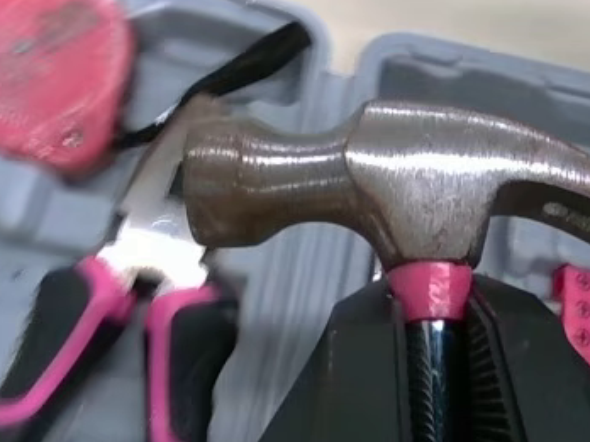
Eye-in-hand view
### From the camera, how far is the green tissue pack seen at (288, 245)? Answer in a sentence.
I can't see the green tissue pack here.

### i need the depth for the hammer seen at (417, 182)
Tell me briefly.
Estimated at 9.4cm.

